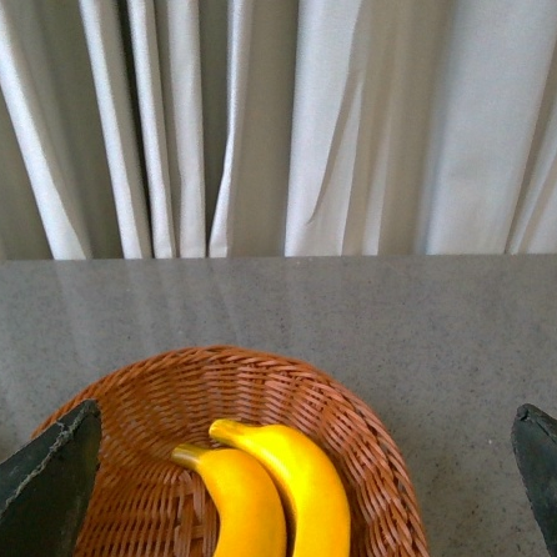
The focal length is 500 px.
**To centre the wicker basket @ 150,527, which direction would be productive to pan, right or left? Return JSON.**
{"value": "left"}

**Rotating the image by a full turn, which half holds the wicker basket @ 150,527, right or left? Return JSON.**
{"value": "left"}

